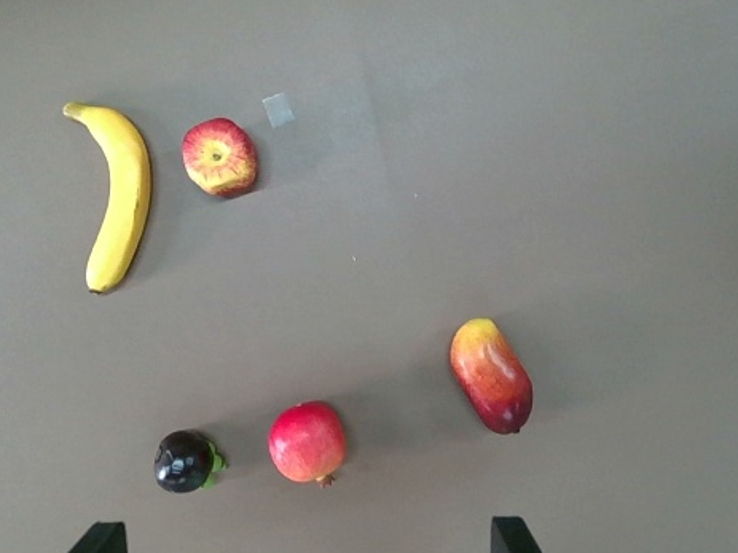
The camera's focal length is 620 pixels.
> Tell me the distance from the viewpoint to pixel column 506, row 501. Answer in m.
The camera is 0.67 meters from pixel column 506, row 501.
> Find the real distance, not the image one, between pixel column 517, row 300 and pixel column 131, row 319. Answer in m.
~0.41 meters
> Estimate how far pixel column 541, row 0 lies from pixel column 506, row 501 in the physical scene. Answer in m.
About 0.52 meters apart.
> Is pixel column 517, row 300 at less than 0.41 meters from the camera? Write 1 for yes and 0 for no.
0
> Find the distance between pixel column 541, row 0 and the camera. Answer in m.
About 0.62 meters from the camera.
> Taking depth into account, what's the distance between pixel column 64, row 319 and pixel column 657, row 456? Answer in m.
approx 0.65 meters
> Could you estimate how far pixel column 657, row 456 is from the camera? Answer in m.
0.67 meters or so.
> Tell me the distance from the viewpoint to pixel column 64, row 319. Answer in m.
Maybe 0.64 meters.
